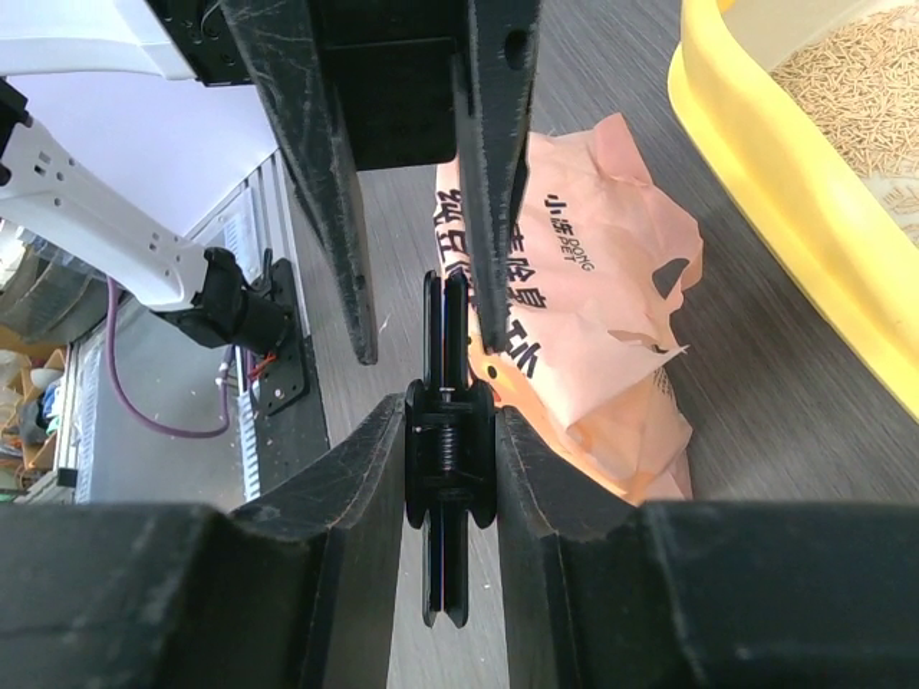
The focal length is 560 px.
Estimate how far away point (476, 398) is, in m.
0.145
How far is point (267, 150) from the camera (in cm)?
82.5
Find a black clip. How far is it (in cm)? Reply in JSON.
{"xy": [451, 484], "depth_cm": 14.3}
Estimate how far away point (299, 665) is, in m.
0.059
